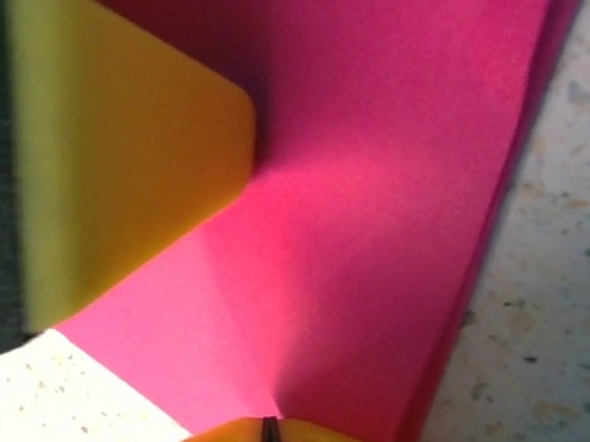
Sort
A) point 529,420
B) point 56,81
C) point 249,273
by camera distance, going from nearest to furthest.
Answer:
1. point 56,81
2. point 529,420
3. point 249,273

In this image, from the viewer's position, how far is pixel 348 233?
7.8 cm

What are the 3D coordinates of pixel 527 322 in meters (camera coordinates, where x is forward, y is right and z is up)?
(0.068, 0.029, -0.013)

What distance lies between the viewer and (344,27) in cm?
7.2

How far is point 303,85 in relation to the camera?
3.04 inches

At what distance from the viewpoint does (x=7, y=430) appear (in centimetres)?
17.0

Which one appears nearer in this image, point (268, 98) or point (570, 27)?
point (570, 27)

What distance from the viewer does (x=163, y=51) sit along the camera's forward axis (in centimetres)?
5.9

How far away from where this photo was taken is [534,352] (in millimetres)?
68

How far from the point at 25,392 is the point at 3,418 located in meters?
0.026

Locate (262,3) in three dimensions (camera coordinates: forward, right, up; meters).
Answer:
(0.078, -0.005, 0.031)

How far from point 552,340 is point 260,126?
0.050m

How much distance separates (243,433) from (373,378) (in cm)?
2.2

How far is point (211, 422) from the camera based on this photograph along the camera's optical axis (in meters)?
0.107

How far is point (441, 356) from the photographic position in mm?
75

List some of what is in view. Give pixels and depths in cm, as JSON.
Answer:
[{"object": "paper", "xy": [370, 186], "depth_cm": 7.5}]

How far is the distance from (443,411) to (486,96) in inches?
1.73

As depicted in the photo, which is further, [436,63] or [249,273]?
[249,273]
